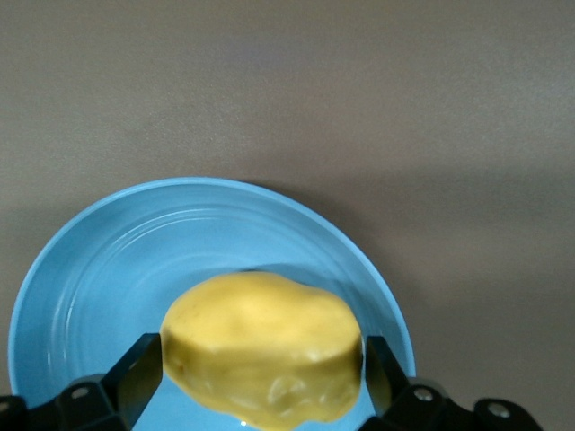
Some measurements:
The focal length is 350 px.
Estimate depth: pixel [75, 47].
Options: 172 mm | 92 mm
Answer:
172 mm
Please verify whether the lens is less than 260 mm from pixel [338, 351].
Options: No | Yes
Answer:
Yes
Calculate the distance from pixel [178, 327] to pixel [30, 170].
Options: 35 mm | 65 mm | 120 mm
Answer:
120 mm
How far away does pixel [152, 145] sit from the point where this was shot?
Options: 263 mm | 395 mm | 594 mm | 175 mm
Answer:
175 mm
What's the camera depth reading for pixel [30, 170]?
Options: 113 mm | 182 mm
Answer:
182 mm
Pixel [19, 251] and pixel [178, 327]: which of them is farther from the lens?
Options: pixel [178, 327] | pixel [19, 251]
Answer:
pixel [19, 251]
